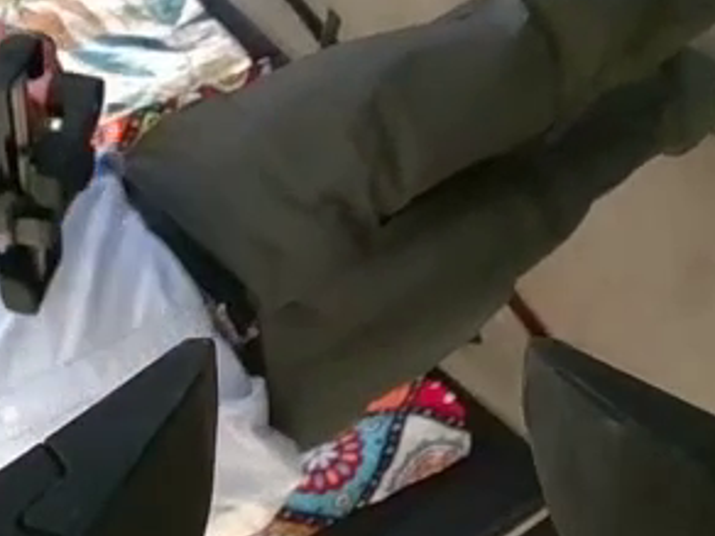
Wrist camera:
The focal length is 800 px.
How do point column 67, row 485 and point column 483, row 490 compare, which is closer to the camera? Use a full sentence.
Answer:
Between point column 67, row 485 and point column 483, row 490, the one closer to the camera is point column 67, row 485.
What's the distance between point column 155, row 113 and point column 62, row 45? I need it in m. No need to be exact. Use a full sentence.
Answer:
The 3D distance between point column 155, row 113 and point column 62, row 45 comes to 0.4 m.
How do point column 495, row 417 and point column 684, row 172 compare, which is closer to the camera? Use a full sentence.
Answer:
From the camera's viewpoint, the closer of point column 495, row 417 and point column 684, row 172 is point column 684, row 172.
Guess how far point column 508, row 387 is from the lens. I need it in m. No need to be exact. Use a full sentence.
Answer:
The camera's distance to point column 508, row 387 comes out to 2.0 m.
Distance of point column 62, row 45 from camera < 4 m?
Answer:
Yes.
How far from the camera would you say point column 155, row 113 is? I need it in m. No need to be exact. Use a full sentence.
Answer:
The depth of point column 155, row 113 is 2.0 m.
